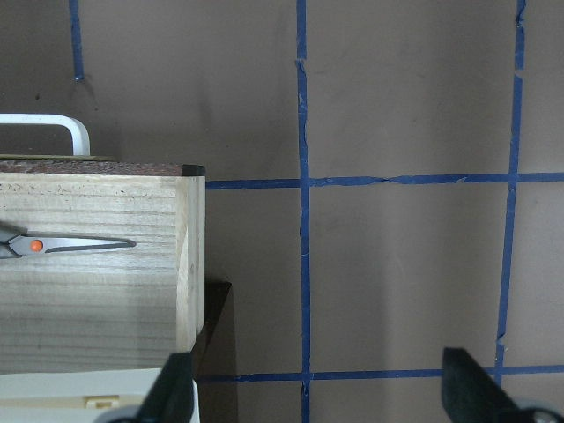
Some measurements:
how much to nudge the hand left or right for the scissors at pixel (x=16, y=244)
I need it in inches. 9.5 inches to the left
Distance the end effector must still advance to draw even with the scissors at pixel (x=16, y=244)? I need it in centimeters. 19.0 centimeters
